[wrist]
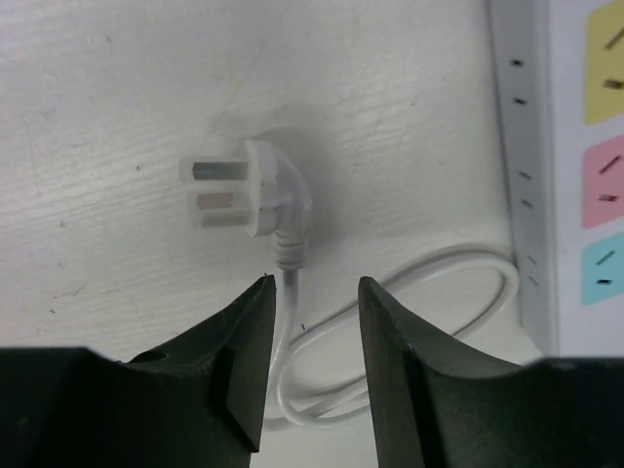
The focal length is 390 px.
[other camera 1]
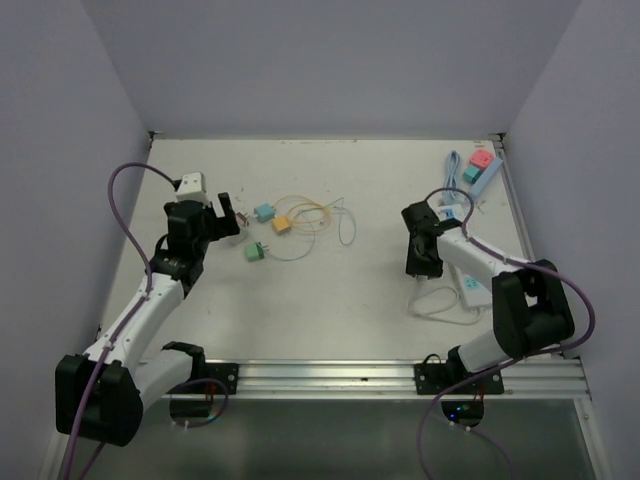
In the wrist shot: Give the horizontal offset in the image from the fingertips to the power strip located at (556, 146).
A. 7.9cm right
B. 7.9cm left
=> A
